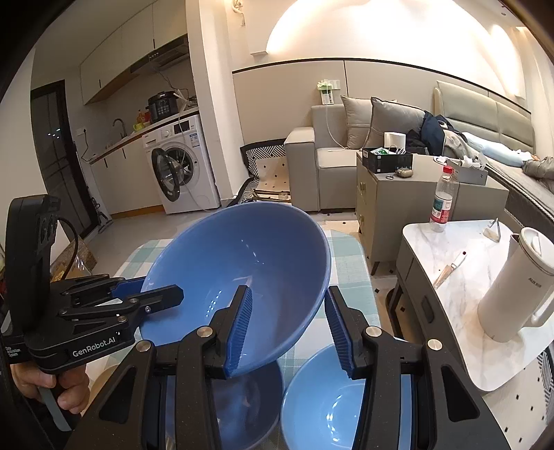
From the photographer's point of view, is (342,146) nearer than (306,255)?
No

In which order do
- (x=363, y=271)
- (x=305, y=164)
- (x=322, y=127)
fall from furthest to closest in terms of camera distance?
1. (x=322, y=127)
2. (x=305, y=164)
3. (x=363, y=271)

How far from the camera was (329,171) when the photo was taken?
1.253m

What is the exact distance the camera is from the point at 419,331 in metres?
0.488

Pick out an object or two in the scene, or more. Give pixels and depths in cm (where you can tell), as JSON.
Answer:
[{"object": "plastic bottle", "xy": [443, 197], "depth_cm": 52.8}, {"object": "knife", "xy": [450, 267], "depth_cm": 45.6}, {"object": "washing machine", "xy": [180, 173], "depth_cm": 145.9}, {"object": "grey cabinet", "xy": [381, 208], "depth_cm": 71.0}, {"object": "white marble side table", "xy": [461, 305], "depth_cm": 36.2}, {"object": "white kettle", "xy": [512, 291]}]

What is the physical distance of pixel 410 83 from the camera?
1.312m

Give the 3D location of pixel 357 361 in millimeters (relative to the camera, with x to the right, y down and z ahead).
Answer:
(26, 45, 65)

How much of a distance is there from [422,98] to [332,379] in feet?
7.463

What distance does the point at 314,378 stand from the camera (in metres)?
0.194

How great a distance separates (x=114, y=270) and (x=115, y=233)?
0.794 metres

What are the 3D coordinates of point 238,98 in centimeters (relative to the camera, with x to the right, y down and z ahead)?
(-46.2, -134.6, 166.0)

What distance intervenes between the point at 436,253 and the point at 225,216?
59.3cm

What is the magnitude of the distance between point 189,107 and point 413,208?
5.736ft

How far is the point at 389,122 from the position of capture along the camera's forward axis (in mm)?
1152

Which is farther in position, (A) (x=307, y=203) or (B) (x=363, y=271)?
(A) (x=307, y=203)

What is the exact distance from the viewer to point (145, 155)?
5.165 ft

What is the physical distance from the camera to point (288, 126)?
1790mm

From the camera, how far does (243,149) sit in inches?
75.26
